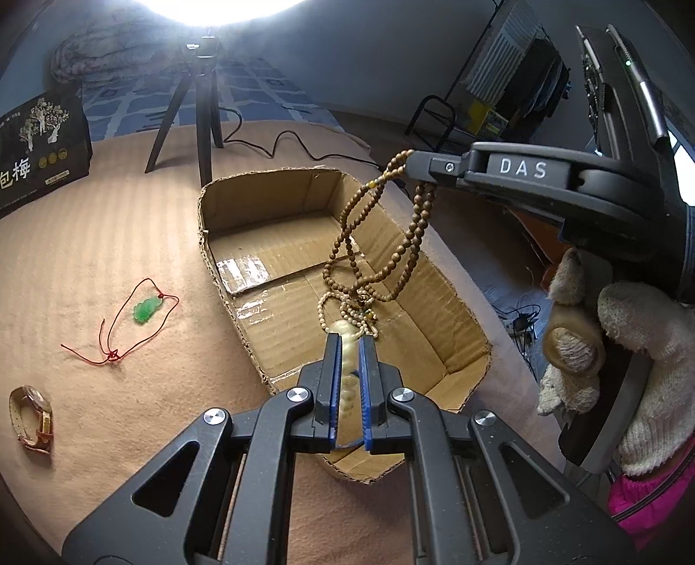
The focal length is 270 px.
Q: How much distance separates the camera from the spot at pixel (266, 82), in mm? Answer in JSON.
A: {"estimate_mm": 704}
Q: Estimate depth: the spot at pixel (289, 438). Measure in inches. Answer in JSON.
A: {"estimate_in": 2.5}
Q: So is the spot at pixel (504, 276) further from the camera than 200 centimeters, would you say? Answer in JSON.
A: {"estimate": false}
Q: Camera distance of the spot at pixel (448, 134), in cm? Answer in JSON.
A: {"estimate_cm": 146.0}
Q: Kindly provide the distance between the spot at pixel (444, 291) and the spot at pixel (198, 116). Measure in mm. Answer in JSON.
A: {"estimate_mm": 331}
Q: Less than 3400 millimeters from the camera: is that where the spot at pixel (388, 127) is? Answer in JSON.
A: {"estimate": true}
